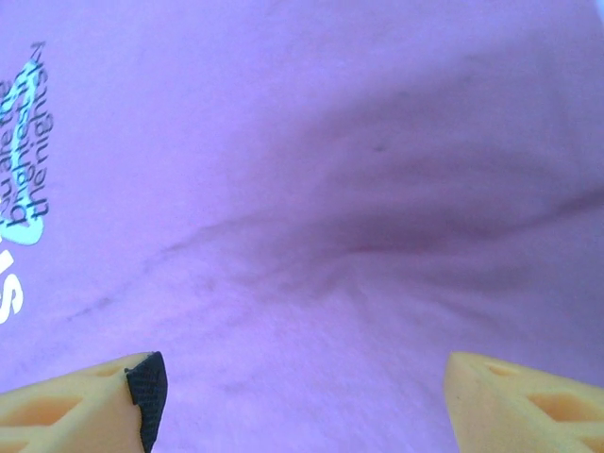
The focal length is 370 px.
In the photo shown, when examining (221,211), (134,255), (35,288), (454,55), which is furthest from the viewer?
(35,288)

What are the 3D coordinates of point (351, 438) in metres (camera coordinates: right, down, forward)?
(0.020, 0.083, 0.148)

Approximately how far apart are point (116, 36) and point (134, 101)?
5.4cm

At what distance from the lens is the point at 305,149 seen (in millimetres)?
173

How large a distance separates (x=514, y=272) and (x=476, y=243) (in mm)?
16

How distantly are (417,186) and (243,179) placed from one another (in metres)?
0.084

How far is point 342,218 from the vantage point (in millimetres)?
161

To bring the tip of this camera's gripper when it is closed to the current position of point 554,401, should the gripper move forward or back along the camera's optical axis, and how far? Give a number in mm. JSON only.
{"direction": "back", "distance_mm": 22}

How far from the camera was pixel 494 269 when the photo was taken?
13.4 centimetres

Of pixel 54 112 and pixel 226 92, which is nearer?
pixel 226 92

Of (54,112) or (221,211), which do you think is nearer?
(221,211)

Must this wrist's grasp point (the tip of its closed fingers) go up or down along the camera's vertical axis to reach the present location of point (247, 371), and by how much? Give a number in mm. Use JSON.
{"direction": "down", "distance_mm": 30}

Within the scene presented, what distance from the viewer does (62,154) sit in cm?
24.9

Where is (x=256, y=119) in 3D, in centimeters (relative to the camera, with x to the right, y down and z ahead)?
(-2.3, -5.6, 18.6)

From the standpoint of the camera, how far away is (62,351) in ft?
0.739

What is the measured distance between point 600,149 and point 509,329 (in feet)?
0.227

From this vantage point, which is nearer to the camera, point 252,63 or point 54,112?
point 252,63

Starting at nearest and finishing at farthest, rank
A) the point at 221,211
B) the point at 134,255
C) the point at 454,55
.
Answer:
the point at 454,55, the point at 221,211, the point at 134,255

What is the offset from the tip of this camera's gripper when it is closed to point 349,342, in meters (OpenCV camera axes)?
(0.019, 0.011, 0.060)

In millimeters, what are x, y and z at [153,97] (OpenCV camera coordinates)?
(-88, -79, 219)

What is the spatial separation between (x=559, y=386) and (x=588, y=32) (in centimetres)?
12.9

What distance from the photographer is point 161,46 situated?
222mm

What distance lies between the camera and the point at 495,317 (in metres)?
0.132

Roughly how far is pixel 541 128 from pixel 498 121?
14 mm

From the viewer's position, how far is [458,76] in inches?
5.82

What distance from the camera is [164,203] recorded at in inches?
8.07

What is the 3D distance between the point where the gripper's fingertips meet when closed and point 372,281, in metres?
0.067
